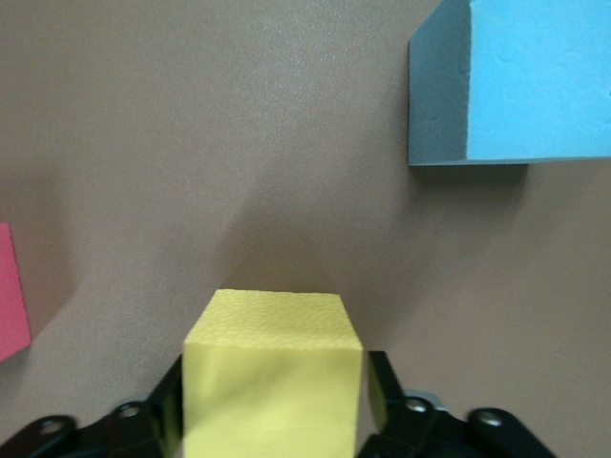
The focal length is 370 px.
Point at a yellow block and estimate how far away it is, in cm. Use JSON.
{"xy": [272, 360], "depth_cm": 12.3}
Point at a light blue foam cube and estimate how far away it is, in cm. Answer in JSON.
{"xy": [510, 75], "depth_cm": 11.6}
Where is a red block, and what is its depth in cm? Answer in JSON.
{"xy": [15, 336], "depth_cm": 16.9}
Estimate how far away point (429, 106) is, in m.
0.152
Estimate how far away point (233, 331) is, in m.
0.133
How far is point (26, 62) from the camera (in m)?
0.164
